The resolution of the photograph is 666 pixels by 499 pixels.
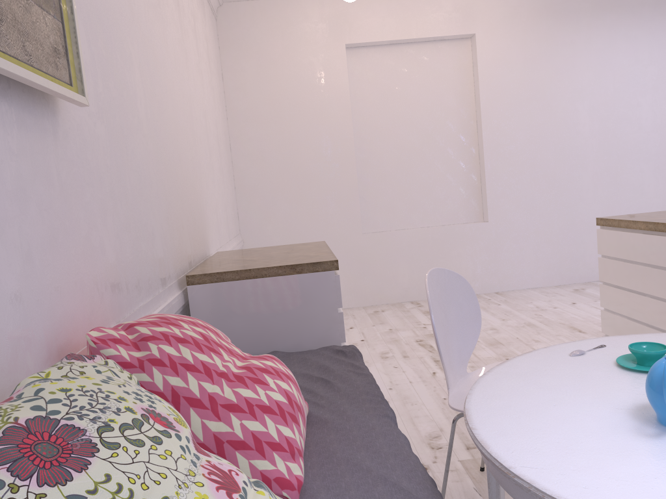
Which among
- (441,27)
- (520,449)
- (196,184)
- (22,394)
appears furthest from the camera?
(441,27)

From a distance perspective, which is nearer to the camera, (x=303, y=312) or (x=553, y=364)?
(x=553, y=364)

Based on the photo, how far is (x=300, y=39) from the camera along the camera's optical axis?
5.31 metres

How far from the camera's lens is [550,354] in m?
1.61

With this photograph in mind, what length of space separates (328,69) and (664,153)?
11.1 ft

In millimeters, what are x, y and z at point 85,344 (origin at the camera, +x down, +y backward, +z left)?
(227, -1385, 594)

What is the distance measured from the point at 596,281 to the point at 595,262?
7.2 inches

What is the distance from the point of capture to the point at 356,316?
5179mm

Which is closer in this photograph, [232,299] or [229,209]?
[232,299]

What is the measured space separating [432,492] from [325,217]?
433 centimetres

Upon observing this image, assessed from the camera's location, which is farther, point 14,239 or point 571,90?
point 571,90

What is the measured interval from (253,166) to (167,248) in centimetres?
313

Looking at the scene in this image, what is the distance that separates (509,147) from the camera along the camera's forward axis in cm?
553

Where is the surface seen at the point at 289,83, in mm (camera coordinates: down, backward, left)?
(-1537, -5335, 400)

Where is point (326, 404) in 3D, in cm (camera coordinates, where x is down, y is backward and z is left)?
(48, -178, 2)

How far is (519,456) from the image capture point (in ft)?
3.43

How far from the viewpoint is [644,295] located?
294 centimetres

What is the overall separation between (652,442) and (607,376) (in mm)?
363

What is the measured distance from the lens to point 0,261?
1.03m

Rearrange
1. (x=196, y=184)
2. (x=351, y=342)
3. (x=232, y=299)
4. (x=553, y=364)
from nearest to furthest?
(x=553, y=364), (x=232, y=299), (x=196, y=184), (x=351, y=342)

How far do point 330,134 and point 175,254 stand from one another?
3181 mm

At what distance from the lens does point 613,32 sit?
5500 mm

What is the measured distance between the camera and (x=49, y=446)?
0.66 meters
